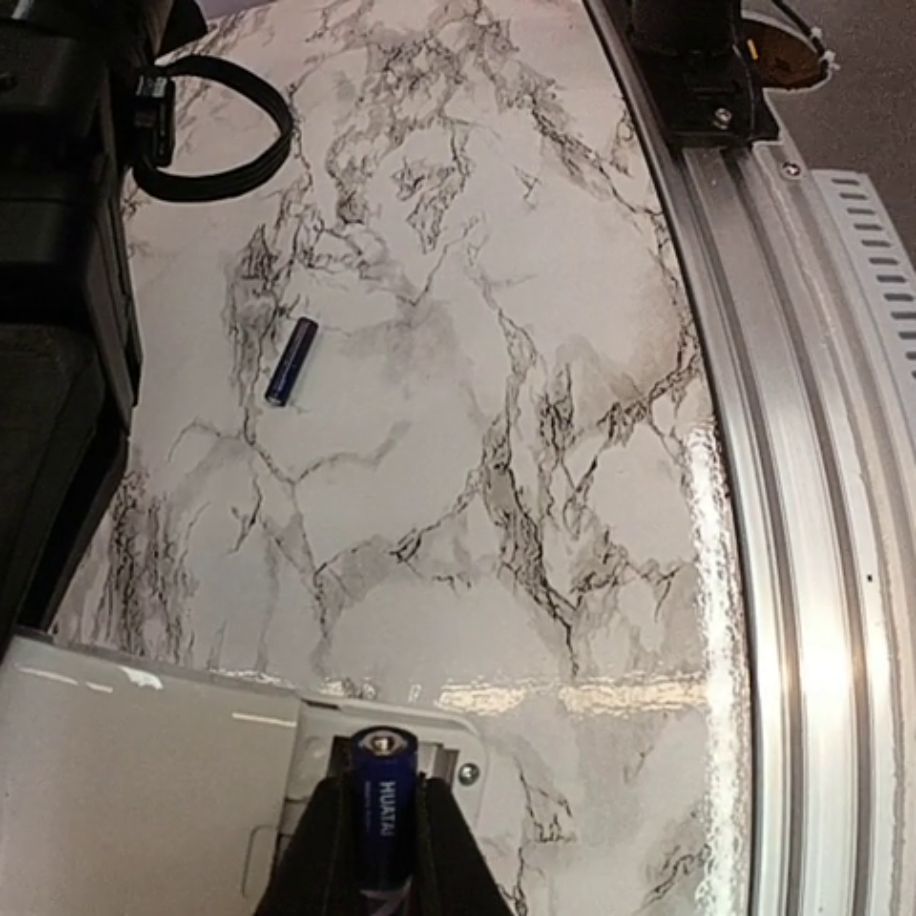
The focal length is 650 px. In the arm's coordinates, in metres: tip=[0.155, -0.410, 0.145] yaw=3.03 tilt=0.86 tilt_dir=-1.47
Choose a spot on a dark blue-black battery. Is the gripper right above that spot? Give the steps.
Dark blue-black battery: pixel (384, 804)
Going straight down, the gripper lands at: (383, 806)
Error right in the image ≈ 0.003 m
Error up in the image ≈ 0.001 m
Image right, in the arm's axes = (cos(yaw), sin(yaw)) = (cos(3.03), sin(3.03)) = (-0.994, 0.111)
Image up, in the arm's axes = (-sin(yaw), cos(yaw)) = (-0.111, -0.994)
Move = error right * image right + error up * image up = 0.003 * (-0.994, 0.111) + 0.001 * (-0.111, -0.994) = (-0.003, -0.001) m
New position = tip + move = (0.155, -0.410) + (-0.003, -0.001) = (0.152, -0.411) m
Length of the move = sqrt((-0.003)^2 + (-0.001)^2) = 0.003 m
Lined up (within 0.02 m)? 0.003 < 0.02, so yes
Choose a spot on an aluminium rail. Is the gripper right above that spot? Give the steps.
Aluminium rail: pixel (823, 479)
Going straight down, the gripper lands at: (383, 806)
Error right in the image ≈ 0.150 m
Error up in the image ≈ 0.093 m
Image right, in the arm's axes = (cos(yaw), sin(yaw)) = (cos(3.03), sin(3.03)) = (-0.994, 0.111)
Image up, in the arm's axes = (-sin(yaw), cos(yaw)) = (-0.111, -0.994)
Move = error right * image right + error up * image up = 0.150 * (-0.994, 0.111) + 0.093 * (-0.111, -0.994) = (-0.159, -0.076) m
New position = tip + move = (0.155, -0.410) + (-0.159, -0.076) = (-0.004, -0.486) m
Length of the move = sqrt((-0.159)^2 + (-0.076)^2) = 0.176 m
Lined up (within 0.02 m)? 0.176 >= 0.02, so no
